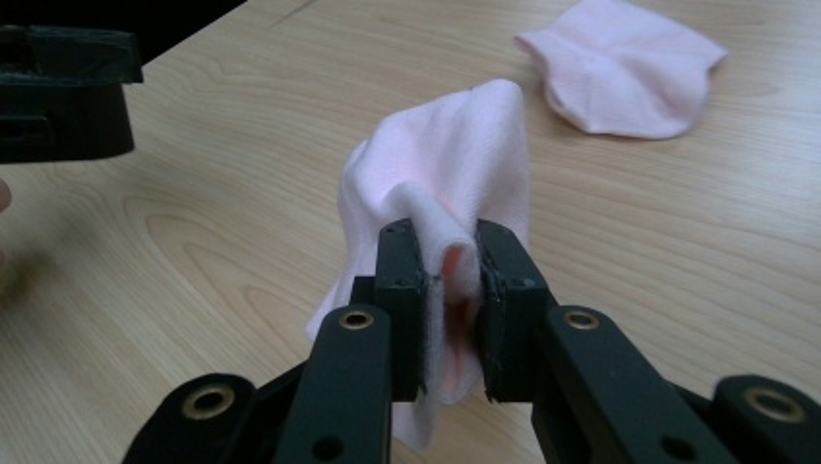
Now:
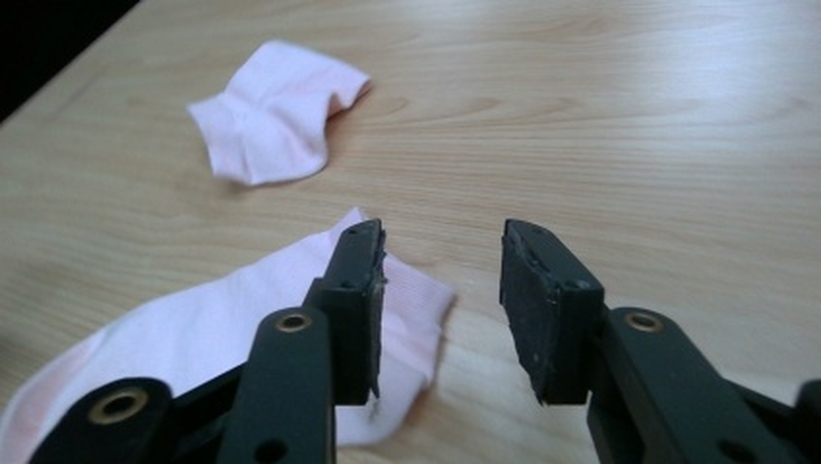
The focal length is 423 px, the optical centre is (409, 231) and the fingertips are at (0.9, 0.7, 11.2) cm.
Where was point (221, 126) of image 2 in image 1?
[569, 62]
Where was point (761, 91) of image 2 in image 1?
out of view
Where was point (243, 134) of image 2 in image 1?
[593, 76]
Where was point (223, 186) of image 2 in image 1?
[544, 125]
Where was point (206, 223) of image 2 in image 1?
[531, 158]
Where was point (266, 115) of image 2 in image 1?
[614, 63]
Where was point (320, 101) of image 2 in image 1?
[700, 63]
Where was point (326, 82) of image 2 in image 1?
[677, 46]
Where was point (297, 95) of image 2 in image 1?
[651, 51]
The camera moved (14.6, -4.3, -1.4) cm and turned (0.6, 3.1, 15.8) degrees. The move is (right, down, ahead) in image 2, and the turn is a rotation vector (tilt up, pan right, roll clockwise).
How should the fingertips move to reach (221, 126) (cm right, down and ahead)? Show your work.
In image 1: (569, 62)
Lens distortion: small
Without the rotation = (569, 62) rotated by (-0.6, -3.1, -15.8) degrees = (493, 36)
Shift in x = 493 - 221 = 272 px
Pixels from centre = 493 - 409 = 84 px
Depth = (focal length × move right - pixels from centre × move ahead) / shift = (423 × 14.6 - 84 × (-1.4)) / 272 = (6175.8 - (-117.6)) / 272 = 6293.4 / 272 = 23.1 cm
Right of the camera = (x - centre x) × depth / focal length = (221 - 409) × 23.1 / 423 = -10.3 cm
Down from the camera = (y - centre y) × depth / focal length = (126 - 231) × 23.1 / 423 = -5.7 cm
From the fingertips = (right, down, depth) - fingertips = (-10.3, -5.7, 23.1) - (0.9, 0.7, 11.2) = (-11.2, -6.4, 11.9) cm
Between the fingers? no
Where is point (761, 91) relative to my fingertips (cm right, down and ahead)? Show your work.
In image 1: out of view, so can't triangulate
Estimated depth ≈ 16.7 cm
Right of the camera ≈ 14.1 cm
Down from the camera ≈ -5.6 cm
From the fingertips = (right, down, depth) - fingertips = (14.1, -5.6, 16.7) - (0.9, 0.7, 11.2) = (13.2, -6.3, 5.5) cm
Between the fingers? no
